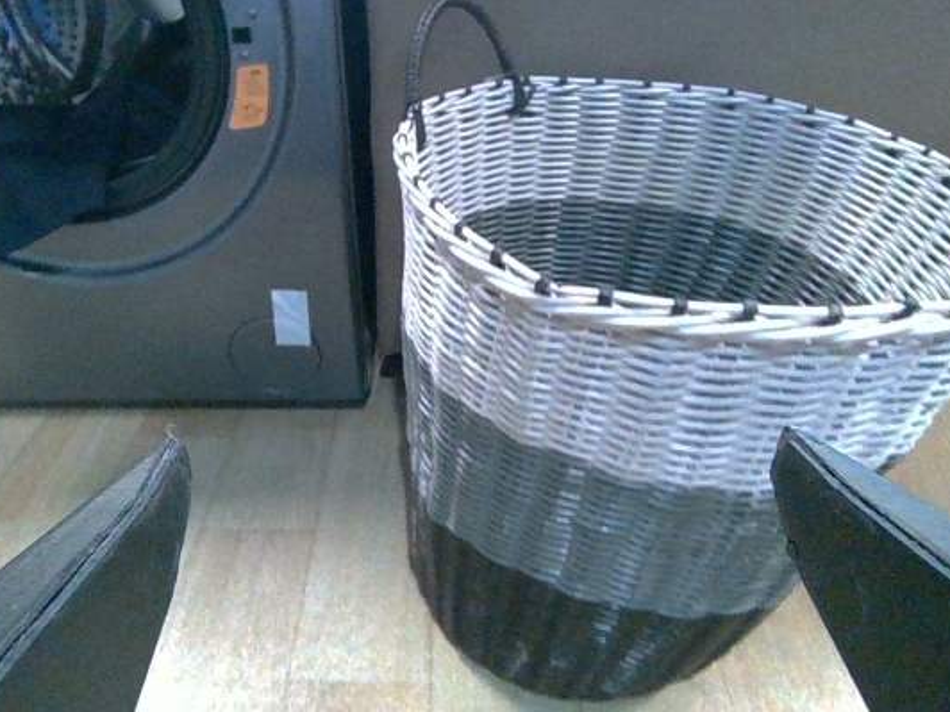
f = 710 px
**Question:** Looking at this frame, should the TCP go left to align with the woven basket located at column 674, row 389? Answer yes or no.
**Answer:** no

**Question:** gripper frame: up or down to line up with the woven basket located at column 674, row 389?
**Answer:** down

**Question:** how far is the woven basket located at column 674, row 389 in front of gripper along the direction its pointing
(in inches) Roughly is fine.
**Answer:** 8

